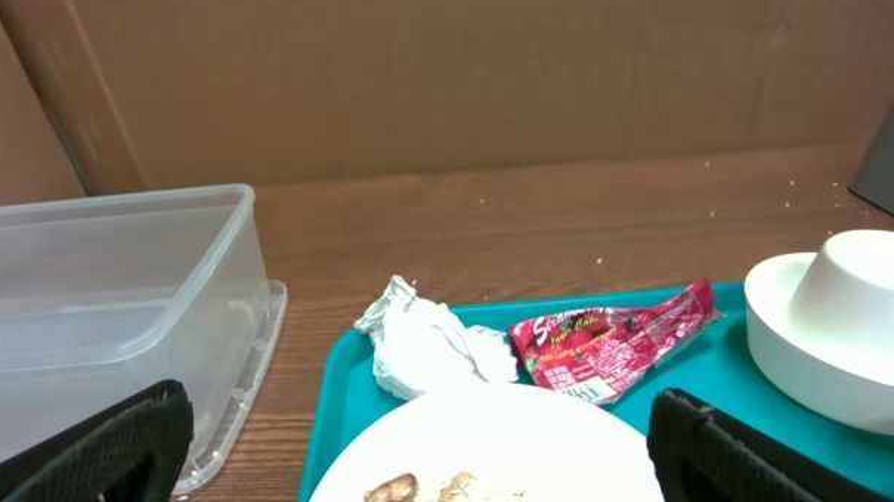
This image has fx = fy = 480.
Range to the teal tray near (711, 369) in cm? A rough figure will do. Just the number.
30
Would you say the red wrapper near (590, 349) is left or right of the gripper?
right
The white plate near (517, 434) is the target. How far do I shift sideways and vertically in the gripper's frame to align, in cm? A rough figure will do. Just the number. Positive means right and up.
[5, -14]
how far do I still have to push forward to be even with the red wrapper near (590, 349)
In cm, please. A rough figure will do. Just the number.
17
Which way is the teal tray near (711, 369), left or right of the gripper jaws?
right
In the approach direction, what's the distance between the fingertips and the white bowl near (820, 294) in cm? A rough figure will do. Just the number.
14
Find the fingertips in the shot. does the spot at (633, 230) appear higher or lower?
higher
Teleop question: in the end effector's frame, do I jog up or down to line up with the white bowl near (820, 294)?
down
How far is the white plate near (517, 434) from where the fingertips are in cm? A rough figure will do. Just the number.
18
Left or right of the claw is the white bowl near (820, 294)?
right
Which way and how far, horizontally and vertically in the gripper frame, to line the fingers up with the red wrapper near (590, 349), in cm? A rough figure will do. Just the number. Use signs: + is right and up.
[11, -12]
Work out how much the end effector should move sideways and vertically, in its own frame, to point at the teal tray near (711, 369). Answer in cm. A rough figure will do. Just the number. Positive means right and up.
[18, -13]
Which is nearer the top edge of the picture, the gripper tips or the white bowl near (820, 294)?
the white bowl near (820, 294)
